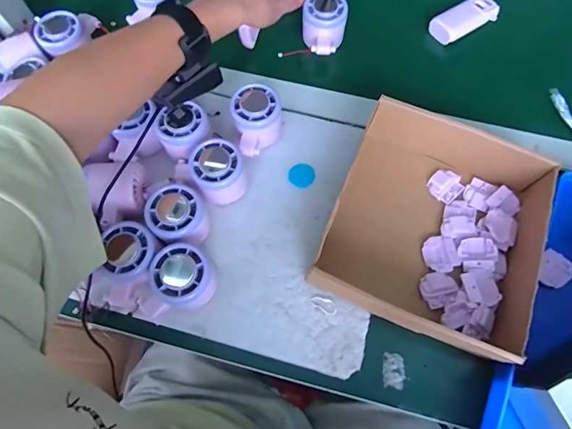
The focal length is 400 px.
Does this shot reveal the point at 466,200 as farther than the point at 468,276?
Yes

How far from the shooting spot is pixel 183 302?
0.365 meters

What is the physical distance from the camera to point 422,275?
418 mm

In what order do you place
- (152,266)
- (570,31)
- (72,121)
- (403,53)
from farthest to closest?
(403,53)
(570,31)
(152,266)
(72,121)

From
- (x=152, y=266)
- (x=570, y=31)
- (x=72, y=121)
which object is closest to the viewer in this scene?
(x=72, y=121)

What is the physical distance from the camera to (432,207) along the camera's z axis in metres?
0.442

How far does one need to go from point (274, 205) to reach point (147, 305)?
0.164 metres

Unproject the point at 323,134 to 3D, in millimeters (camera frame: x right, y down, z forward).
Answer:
(44, -95, 468)

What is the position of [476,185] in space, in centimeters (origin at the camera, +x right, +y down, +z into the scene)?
(21.9, -3.3, 45.3)

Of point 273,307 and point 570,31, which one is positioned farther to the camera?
point 570,31

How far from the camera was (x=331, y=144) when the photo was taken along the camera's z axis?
464 millimetres

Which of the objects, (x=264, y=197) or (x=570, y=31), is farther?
(x=570, y=31)

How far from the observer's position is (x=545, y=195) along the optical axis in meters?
0.395

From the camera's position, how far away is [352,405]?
531mm

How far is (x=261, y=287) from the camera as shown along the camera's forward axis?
0.423 metres

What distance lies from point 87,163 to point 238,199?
0.525 ft

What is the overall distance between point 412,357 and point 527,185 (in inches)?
8.90

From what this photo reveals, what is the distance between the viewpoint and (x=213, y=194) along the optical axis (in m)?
0.441

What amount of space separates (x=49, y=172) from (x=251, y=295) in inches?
8.73

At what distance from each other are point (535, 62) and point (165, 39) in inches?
27.64

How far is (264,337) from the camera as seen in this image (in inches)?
16.00

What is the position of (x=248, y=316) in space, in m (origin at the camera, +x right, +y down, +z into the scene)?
(-0.037, 0.103, 0.414)

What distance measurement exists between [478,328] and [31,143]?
1.317ft
